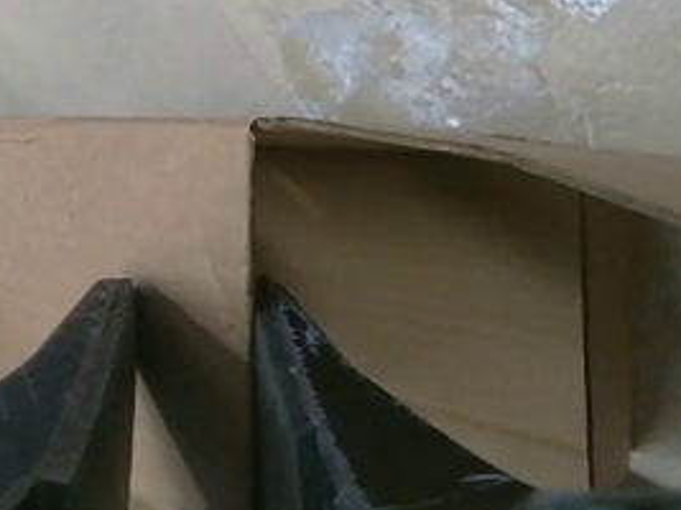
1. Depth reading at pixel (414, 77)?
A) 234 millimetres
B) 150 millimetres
A)
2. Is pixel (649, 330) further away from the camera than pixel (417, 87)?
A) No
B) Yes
A)
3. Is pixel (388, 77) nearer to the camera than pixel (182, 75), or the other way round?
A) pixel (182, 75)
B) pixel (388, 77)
B)
